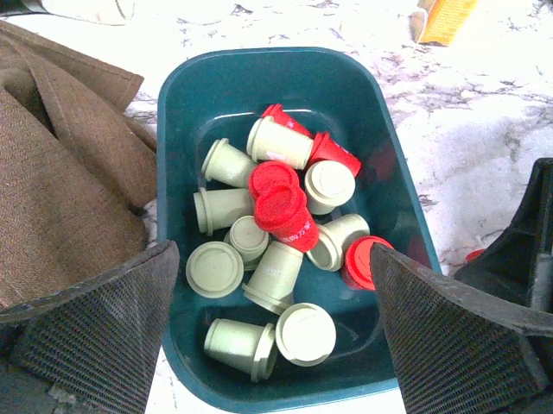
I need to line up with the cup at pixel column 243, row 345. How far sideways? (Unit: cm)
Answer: 1.4 cm left
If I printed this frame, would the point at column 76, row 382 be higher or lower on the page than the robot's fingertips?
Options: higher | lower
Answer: lower
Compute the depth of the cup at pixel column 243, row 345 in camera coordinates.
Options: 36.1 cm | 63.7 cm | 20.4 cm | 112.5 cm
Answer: 20.4 cm
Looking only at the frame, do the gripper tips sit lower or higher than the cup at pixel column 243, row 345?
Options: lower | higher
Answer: higher
